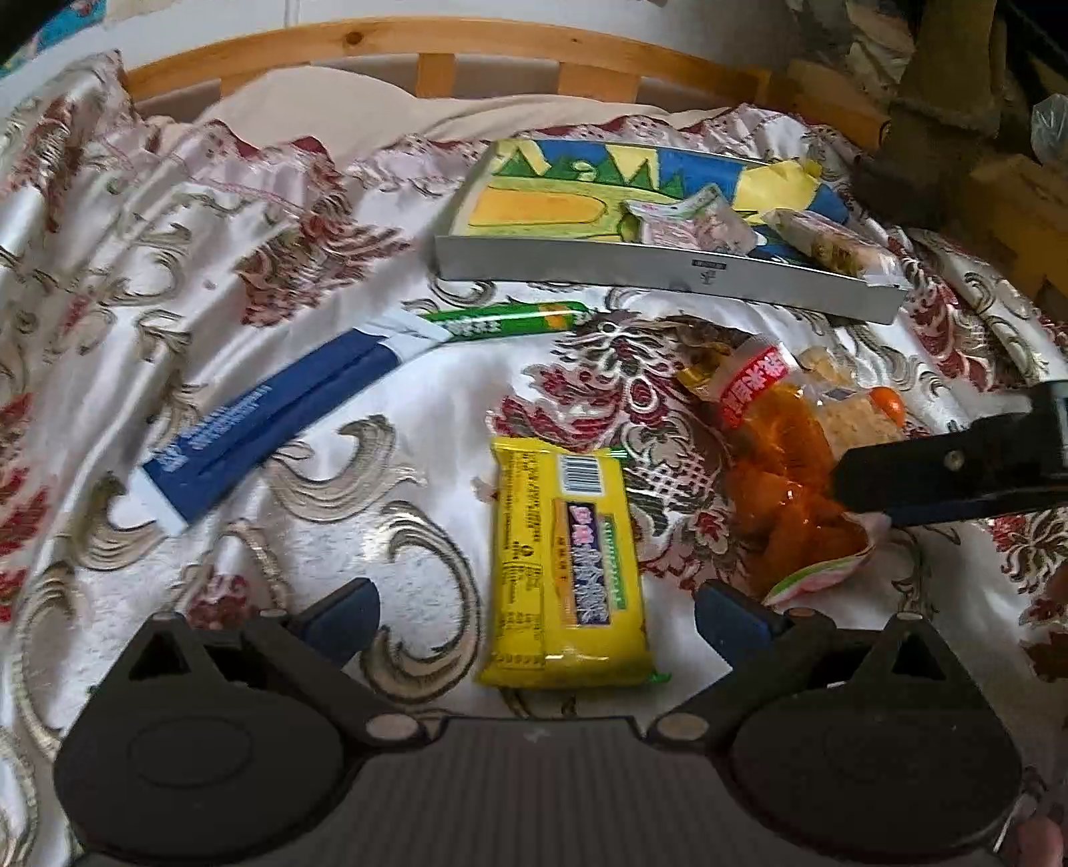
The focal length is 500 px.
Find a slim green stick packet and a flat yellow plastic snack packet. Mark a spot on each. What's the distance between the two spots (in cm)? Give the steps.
Slim green stick packet: at (506, 320), depth ≈ 27.0 cm
Flat yellow plastic snack packet: at (568, 567), depth ≈ 16.8 cm
Offset across the image ≈ 11.9 cm
Depth offset = 27.0 - 16.8 = 10.2 cm
Distance = √(offset across the image² + depth offset²) = √(11.9² + 10.2²) = 15.7 cm
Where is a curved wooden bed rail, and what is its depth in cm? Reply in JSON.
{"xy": [434, 47], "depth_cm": 44.5}
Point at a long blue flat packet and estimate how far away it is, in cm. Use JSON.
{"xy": [266, 427], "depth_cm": 18.6}
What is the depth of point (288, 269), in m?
0.28
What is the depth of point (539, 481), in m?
0.19
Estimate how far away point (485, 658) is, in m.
0.15
